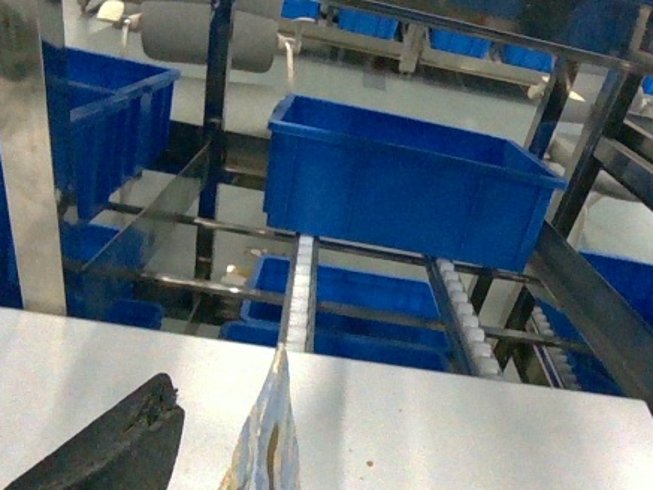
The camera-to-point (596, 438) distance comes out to 20.8 in.
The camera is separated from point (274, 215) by 37.8 in.
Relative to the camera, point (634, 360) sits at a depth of 29.0 in.
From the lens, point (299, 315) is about 28.6 in away.
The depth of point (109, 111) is 31.9 in.
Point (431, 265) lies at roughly 38.6 in from the camera.
